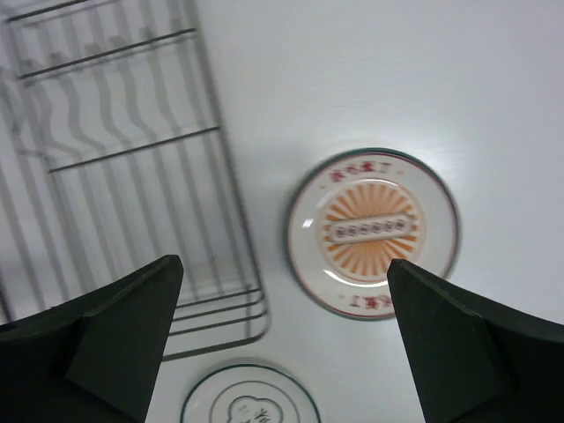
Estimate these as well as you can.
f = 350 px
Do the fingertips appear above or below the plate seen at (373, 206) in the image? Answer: below
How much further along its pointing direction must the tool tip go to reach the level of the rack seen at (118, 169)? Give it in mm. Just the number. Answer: 234
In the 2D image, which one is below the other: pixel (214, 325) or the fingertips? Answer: pixel (214, 325)
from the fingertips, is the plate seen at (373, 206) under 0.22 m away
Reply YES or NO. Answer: NO
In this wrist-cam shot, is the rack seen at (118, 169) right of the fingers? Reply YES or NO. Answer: NO
